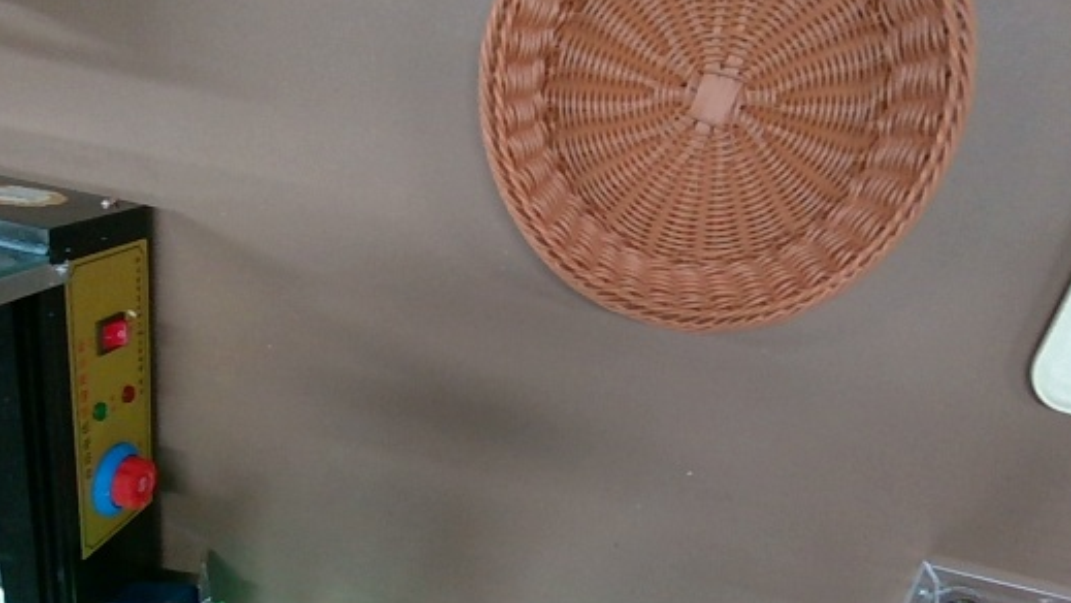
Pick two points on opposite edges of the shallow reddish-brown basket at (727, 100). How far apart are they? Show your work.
Real size ~ 28.8 cm
Edge pixels: (483, 122), (962, 122)
Apparent size = 962 - 483 = 479 px
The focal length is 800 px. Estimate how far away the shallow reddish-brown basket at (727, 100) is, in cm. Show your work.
Distance from the camera = focal length * real size / apparent size = 800 * 28.8 / 479 = 48.1 cm
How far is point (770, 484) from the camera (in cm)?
63.3
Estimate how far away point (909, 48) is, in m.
0.487
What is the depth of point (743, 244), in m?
0.551
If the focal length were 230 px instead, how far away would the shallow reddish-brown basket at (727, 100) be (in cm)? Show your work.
Distance from the camera = focal length * real size / apparent size = 230 * 28.8 / 479 = 13.8 cm
